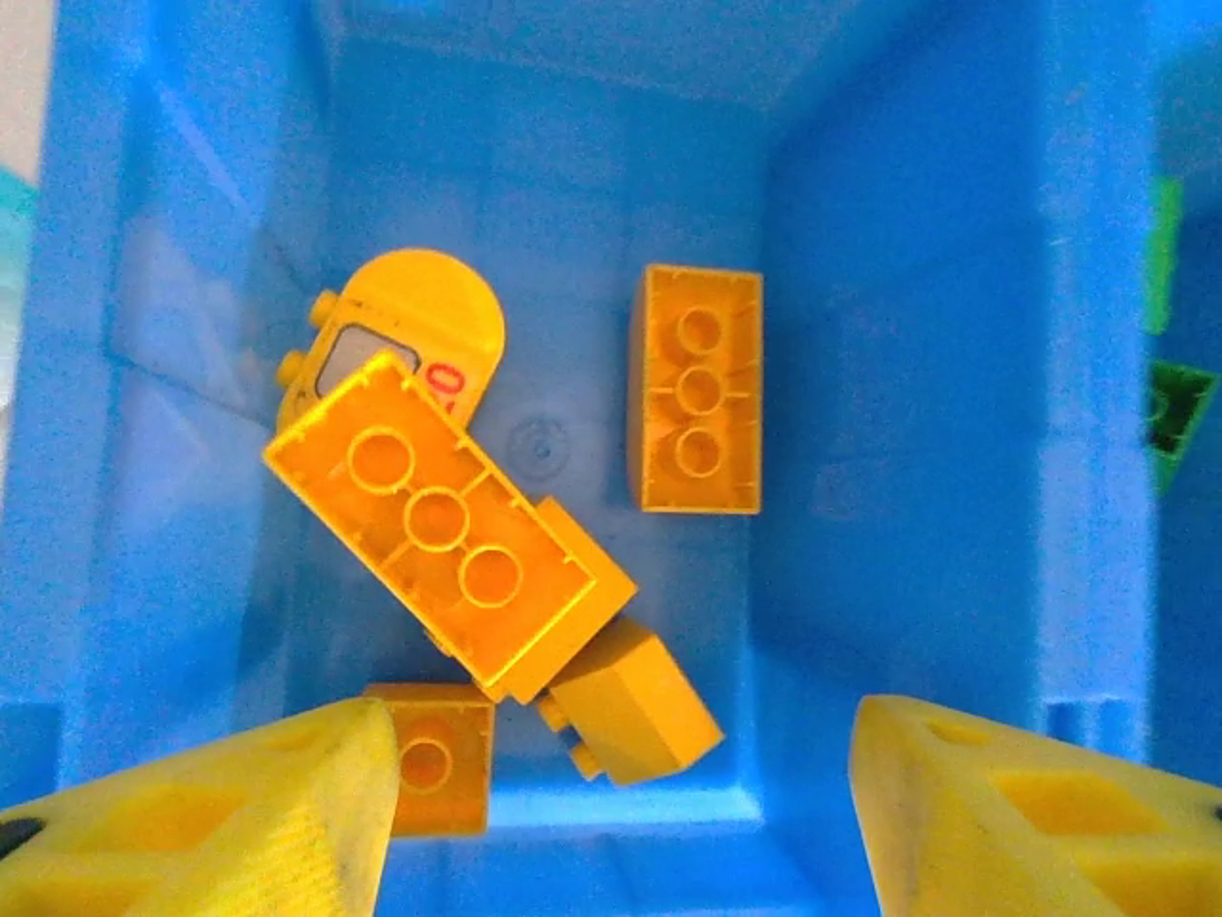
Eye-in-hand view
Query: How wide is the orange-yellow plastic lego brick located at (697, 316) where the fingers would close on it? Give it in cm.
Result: Something like 3.5cm.
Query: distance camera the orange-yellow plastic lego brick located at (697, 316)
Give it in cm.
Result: Somewhere near 19.9cm.
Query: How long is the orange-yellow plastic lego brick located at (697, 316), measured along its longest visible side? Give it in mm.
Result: About 64mm, I think.
